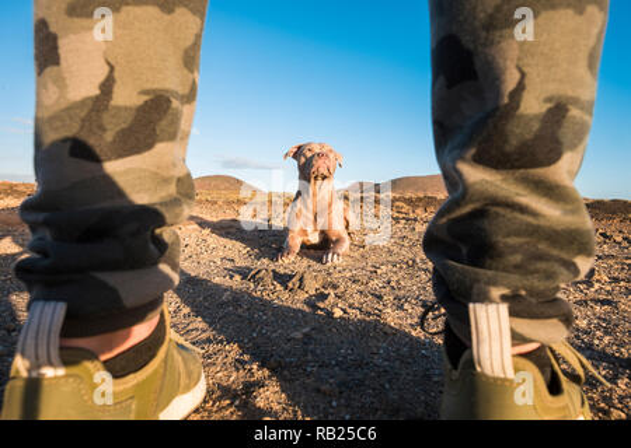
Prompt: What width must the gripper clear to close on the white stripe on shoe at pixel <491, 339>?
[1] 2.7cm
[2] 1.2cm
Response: 1

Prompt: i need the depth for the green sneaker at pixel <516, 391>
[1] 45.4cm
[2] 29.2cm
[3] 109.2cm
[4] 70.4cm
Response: 2

